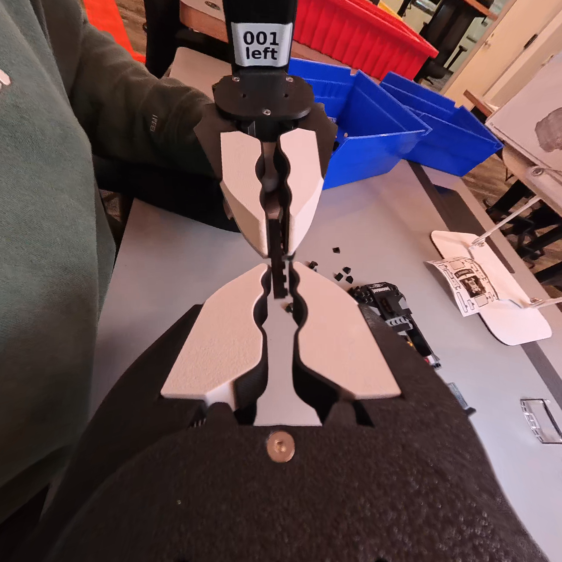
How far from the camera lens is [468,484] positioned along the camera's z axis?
47 mm

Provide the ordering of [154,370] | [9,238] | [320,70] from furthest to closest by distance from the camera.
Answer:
1. [320,70]
2. [9,238]
3. [154,370]

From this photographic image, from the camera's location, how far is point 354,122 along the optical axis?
53.7 cm

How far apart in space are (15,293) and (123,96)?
245 millimetres

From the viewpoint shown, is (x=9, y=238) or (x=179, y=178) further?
(x=179, y=178)

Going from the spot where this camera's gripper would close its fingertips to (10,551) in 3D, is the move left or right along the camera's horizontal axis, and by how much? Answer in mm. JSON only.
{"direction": "left", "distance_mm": 146}

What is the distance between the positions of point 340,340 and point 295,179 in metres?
0.106

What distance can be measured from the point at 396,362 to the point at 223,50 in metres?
0.803

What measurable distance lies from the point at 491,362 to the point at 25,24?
55.1 centimetres

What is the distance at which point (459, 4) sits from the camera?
7.372 feet

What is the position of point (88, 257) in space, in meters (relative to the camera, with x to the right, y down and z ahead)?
(-0.133, -0.016, 0.164)

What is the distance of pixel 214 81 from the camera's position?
479mm

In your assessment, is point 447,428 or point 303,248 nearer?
point 447,428

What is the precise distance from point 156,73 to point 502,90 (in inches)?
210.73

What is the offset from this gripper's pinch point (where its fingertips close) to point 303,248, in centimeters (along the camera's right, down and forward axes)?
(3.1, -3.6, 17.6)

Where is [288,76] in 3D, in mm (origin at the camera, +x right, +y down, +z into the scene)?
(6, -152, 176)

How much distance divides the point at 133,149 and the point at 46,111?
0.480 ft

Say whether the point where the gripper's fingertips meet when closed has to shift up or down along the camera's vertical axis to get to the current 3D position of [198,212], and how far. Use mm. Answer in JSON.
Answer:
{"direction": "up", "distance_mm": 72}

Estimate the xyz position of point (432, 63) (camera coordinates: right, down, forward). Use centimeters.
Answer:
(174.4, -249.4, 270.9)

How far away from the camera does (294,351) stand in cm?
7.6

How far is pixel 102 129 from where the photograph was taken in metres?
0.261

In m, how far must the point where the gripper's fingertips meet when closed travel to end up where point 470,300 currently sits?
0.374

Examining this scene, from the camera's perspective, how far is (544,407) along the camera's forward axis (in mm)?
300

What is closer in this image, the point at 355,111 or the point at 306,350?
the point at 306,350

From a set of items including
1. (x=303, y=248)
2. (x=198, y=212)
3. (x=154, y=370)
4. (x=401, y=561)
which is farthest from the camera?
(x=303, y=248)

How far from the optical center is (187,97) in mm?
242

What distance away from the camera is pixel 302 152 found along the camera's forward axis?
0.154 m
